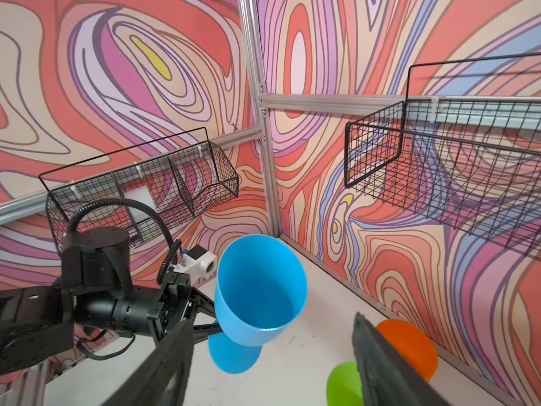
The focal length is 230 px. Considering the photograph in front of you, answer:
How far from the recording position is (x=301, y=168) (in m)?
0.692

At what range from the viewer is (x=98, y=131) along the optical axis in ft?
1.637

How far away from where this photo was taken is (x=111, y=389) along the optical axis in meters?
0.495

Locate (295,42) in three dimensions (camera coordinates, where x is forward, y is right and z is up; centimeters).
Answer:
(54.2, 6.0, 36.0)

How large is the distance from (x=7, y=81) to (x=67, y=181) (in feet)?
0.611

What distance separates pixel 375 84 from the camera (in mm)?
435

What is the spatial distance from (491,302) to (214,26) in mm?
806

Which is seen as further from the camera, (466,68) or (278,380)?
(278,380)

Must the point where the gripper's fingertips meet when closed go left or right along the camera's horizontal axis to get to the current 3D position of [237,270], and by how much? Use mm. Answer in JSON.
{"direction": "left", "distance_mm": 34}

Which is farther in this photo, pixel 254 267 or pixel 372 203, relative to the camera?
pixel 372 203

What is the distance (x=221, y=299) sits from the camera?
0.182m

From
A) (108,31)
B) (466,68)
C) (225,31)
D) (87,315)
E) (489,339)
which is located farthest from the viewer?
(225,31)

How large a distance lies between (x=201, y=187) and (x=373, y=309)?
55.5 cm

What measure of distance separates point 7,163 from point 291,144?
24.79 inches

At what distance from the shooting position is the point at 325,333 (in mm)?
539

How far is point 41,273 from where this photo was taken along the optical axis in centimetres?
51.8

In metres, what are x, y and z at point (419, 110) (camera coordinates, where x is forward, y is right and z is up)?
(0.349, 0.228, 0.133)

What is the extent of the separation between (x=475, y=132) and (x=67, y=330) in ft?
1.963

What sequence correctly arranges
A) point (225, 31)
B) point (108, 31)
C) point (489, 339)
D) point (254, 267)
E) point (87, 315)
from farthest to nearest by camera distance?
point (225, 31) > point (108, 31) > point (489, 339) > point (87, 315) > point (254, 267)

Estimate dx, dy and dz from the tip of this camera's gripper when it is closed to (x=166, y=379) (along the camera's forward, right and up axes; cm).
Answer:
(-2.3, -3.1, -0.2)

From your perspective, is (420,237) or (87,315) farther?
(420,237)

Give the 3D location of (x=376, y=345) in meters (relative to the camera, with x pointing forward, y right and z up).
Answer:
(0.074, 0.035, -0.044)

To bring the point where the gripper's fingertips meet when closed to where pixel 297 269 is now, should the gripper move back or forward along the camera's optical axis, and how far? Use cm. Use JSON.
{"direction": "forward", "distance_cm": 12.9}

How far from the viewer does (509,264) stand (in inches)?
14.44

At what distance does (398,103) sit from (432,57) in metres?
0.087

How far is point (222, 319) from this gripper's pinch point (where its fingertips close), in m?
0.121

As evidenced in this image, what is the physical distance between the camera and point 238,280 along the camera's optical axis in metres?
0.245
